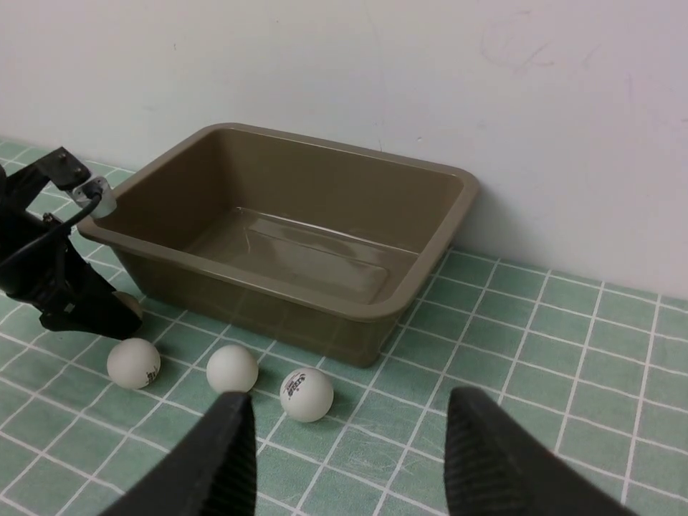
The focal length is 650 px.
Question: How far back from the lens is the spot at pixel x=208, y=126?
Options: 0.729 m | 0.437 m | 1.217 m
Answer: 0.729 m

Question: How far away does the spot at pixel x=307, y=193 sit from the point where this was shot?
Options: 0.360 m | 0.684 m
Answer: 0.684 m

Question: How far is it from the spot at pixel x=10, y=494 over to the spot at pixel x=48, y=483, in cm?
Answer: 2.6 cm

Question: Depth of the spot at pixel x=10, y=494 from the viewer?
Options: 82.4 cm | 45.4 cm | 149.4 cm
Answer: 45.4 cm

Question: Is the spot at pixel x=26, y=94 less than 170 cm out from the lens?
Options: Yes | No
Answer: Yes

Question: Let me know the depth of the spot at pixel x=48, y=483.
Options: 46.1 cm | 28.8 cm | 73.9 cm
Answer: 46.1 cm

